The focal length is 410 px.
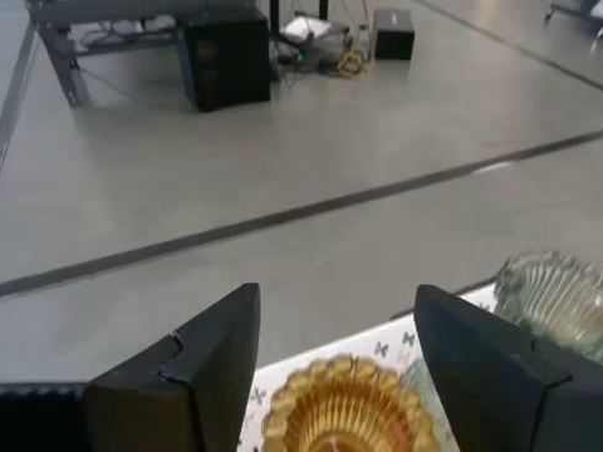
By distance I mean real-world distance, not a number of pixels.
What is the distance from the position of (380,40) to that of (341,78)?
467mm

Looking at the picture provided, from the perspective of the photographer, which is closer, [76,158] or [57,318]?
[57,318]

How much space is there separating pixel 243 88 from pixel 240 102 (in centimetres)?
8.8

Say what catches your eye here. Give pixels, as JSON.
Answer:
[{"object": "clear holder", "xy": [554, 301]}, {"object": "amber glass holder", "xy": [337, 404]}]

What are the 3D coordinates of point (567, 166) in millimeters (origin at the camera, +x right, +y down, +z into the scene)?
(1325, -298, 2012)

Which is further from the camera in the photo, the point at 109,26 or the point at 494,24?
the point at 494,24

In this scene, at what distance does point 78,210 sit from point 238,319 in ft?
6.324

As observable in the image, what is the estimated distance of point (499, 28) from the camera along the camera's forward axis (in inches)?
134.91

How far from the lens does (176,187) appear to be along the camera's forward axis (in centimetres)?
187.4

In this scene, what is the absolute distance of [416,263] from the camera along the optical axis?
5.053 feet

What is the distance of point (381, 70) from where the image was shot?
2.803 m

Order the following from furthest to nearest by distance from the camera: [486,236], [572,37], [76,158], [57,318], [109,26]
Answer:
[572,37] → [109,26] → [76,158] → [486,236] → [57,318]

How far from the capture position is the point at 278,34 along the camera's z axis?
9.073ft

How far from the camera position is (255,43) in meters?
2.208

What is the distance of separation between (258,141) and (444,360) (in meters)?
2.130

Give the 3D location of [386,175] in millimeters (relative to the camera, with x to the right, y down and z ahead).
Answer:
(403, -242, 1939)

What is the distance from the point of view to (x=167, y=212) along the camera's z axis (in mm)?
1744

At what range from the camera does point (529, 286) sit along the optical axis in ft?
0.397
